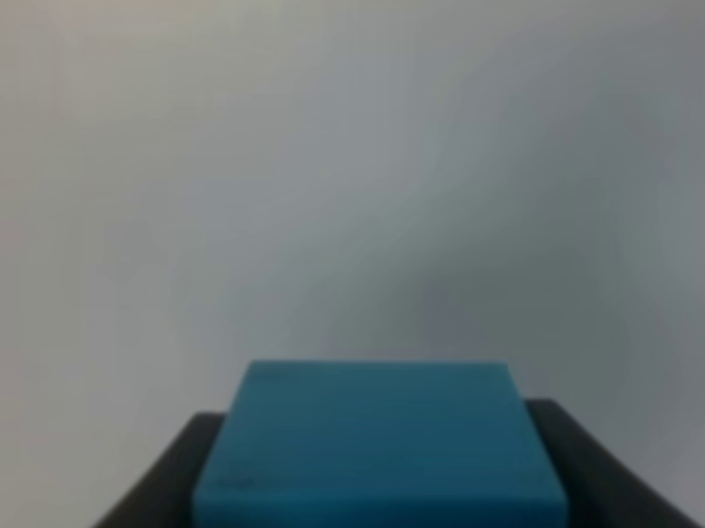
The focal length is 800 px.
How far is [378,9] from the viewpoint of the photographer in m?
0.233

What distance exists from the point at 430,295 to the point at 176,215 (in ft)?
0.281

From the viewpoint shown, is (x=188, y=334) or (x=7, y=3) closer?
(x=7, y=3)

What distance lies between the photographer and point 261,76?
238 millimetres

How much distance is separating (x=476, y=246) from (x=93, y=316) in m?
0.126

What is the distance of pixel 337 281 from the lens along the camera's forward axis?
262mm

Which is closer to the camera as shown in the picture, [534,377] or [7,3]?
[7,3]

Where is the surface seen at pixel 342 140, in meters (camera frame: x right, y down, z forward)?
(-0.003, -0.038, 0.246)

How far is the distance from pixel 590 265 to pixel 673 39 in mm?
74

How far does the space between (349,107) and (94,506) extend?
0.166 metres

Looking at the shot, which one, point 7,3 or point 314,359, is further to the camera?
point 314,359

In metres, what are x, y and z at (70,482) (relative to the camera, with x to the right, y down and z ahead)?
(-0.098, 0.076, 0.283)

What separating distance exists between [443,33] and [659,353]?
0.435ft

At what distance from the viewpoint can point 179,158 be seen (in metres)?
0.245

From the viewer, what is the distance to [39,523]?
28.8 cm

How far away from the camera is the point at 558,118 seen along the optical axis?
248 mm

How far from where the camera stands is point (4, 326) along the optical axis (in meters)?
0.262

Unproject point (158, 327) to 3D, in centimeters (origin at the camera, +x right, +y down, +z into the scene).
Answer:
(-6.4, 2.1, 26.5)

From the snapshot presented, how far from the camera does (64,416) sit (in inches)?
10.79

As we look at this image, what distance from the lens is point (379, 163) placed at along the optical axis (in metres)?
0.249
